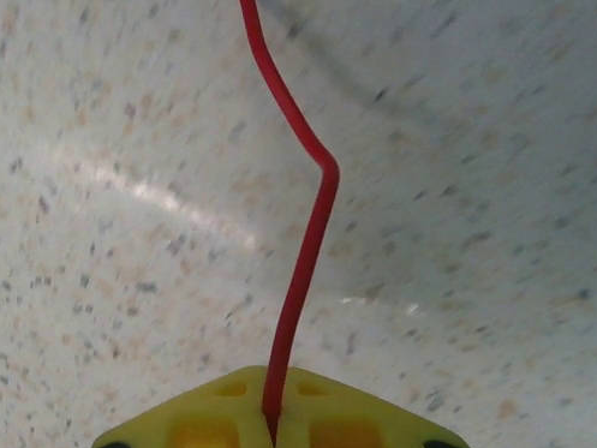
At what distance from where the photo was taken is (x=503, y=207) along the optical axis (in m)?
0.102

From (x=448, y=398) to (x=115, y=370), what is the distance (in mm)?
91

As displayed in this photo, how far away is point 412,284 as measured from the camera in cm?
11.1

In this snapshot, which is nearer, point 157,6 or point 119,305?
point 157,6

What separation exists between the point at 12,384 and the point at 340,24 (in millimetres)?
141

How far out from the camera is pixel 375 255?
0.110 meters

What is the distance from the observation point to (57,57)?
0.338 feet

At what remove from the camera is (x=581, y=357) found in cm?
11.2

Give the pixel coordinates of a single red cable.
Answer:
(297,272)

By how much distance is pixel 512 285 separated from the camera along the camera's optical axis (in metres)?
0.108

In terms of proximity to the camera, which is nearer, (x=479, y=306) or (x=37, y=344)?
(x=479, y=306)

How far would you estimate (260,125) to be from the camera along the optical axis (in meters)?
0.103

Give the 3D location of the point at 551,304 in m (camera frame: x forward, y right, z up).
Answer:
(0.108, 0.056, -0.018)

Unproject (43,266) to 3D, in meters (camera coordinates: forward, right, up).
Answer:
(0.123, -0.069, -0.011)

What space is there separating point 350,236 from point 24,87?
8.5 centimetres

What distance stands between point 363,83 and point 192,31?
38 millimetres

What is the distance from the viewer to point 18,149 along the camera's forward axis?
11.2 centimetres
